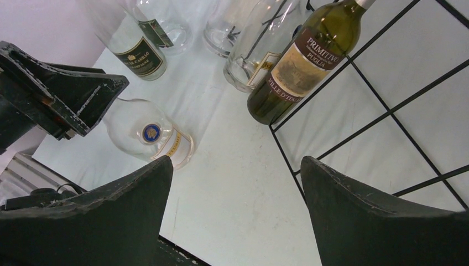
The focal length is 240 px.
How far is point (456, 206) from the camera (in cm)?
33.9
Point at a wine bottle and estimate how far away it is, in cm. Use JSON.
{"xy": [323, 44], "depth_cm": 30.0}
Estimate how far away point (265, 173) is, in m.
0.424
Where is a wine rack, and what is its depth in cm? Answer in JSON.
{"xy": [442, 177], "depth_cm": 23.8}
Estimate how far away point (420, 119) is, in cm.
39.2
